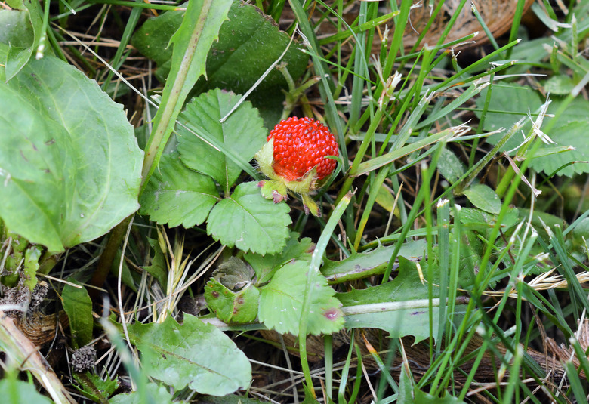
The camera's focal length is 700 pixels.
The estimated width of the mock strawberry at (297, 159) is 1.2 centimetres.
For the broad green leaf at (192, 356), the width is 1.1 centimetres.
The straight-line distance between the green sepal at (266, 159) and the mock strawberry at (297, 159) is 0.6 centimetres.
